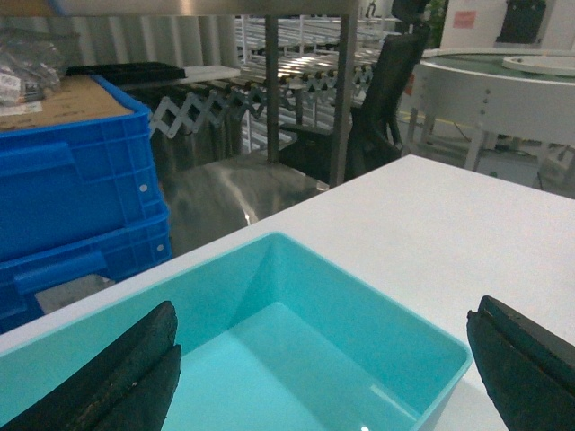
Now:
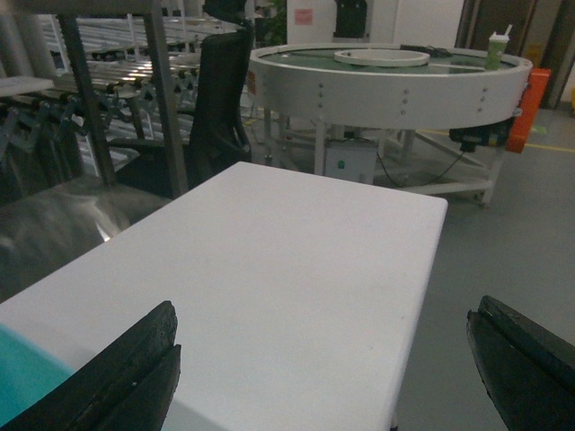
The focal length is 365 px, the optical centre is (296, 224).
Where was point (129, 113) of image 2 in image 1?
[294, 103]
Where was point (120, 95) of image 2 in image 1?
[291, 86]
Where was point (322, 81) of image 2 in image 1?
[489, 87]
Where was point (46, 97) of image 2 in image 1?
[234, 83]
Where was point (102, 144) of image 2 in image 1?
[274, 126]
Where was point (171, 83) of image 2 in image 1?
[351, 78]
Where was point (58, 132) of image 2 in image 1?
[239, 113]
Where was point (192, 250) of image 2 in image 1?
[376, 222]
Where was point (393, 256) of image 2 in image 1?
out of view
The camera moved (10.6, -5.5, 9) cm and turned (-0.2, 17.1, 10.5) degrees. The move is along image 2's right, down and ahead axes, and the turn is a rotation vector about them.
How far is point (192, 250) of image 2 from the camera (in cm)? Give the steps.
In image 1: (376, 222)
Lens distortion: small
With the camera's turn undone = (376, 222) rotated by (0.2, -17.1, -10.5) degrees = (265, 216)
Disparity in x = 265 - 192 = 73 px
Pixels from centre = 265 - 296 = -31 px
Depth = (focal length * move right - pixels from centre * move ahead) / disparity = (365 * 10.6 - (-31) * 9) / 73 = (3869 - (-279)) / 73 = 4148 / 73 = 56.8 cm
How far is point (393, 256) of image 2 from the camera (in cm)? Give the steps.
In image 1: out of view, so can't triangulate
Depth ~ 55.8 cm
